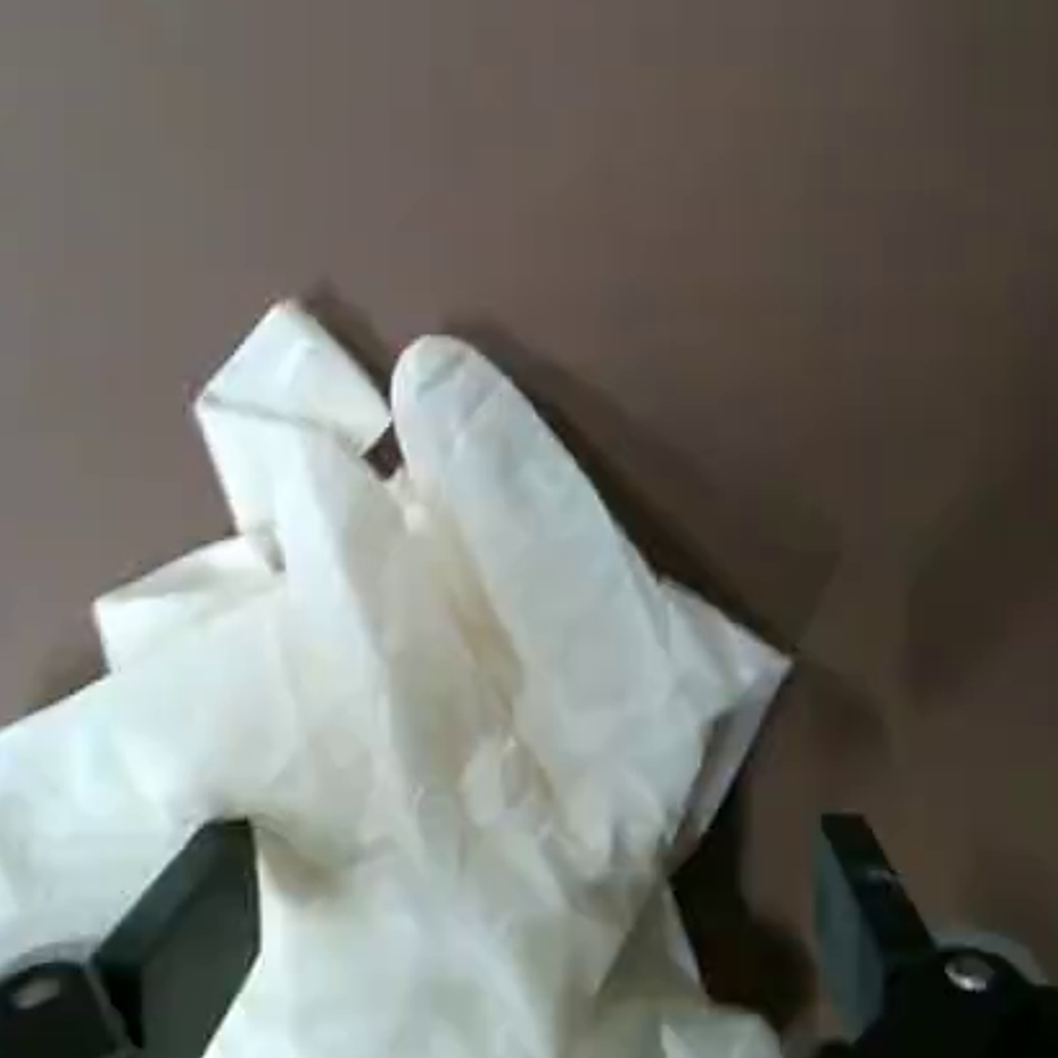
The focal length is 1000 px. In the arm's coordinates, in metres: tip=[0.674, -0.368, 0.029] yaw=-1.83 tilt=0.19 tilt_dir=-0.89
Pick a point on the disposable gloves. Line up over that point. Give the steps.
Disposable gloves: pixel (467, 714)
Spot straight below the gripper: (543, 832)
Gap right in the image ~ -0.012 m
Gap up in the image ~ 0.019 m
Image right, in the arm's axes = (cos(yaw), sin(yaw)) = (cos(-1.83), sin(-1.83)) = (-0.256, -0.967)
Image up, in the arm's axes = (-sin(yaw), cos(yaw)) = (0.967, -0.256)
Move = gap right * image right + gap up * image up = -0.012 * (-0.256, -0.967) + 0.019 * (0.967, -0.256) = (0.021, 0.007) m
Target = tip + move = (0.674, -0.368) + (0.021, 0.007) = (0.695, -0.361) m
Distance to move = sqrt(0.021**2 + 0.007**2) = 0.022 m
Lined up already (within 0.02 m)? 0.022 >= 0.02, so no
